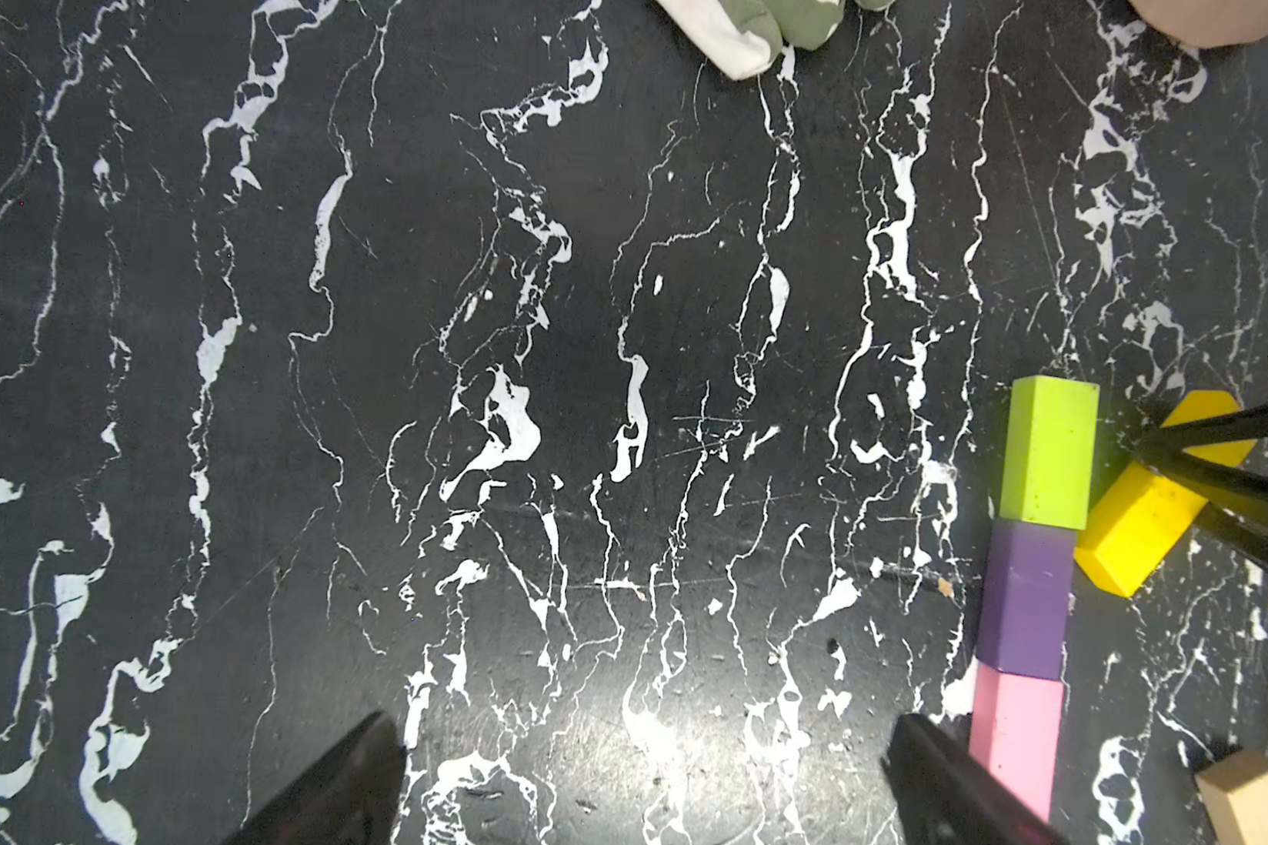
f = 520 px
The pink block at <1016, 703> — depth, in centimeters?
21.9 cm
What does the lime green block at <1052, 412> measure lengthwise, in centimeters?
6.0 cm
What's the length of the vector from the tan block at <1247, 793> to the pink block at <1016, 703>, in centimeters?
11.1 cm
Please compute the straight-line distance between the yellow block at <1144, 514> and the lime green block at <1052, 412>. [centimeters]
5.6 cm
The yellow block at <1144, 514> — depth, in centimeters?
22.1 cm
